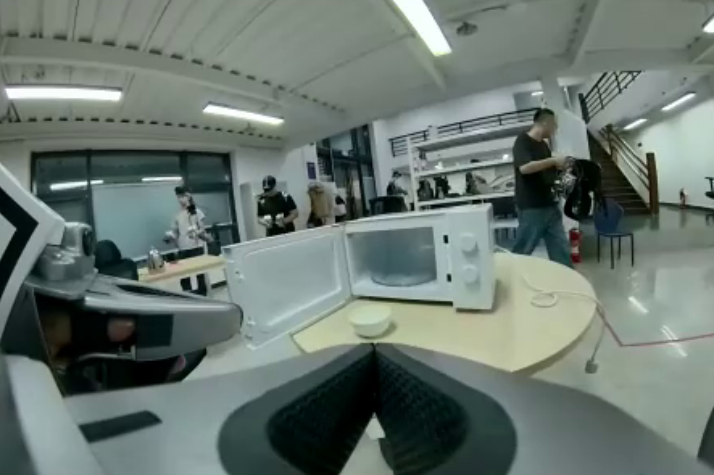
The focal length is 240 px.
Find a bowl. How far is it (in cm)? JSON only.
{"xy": [373, 324], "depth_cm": 52.4}
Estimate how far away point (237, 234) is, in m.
4.432
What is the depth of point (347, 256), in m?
0.775
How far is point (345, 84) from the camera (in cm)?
323.2
